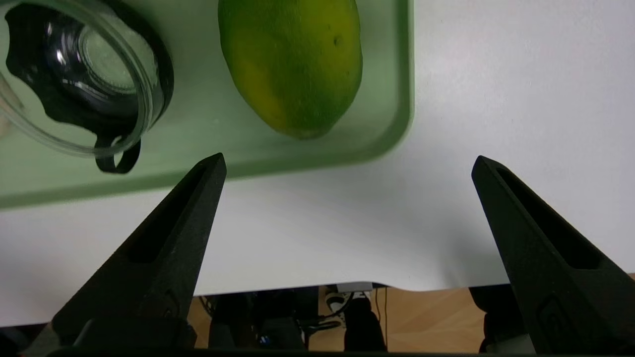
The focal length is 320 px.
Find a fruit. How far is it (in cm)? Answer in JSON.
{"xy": [293, 65], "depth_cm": 12.7}
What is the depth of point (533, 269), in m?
0.082
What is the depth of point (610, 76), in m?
0.188
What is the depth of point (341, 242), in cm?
27.4
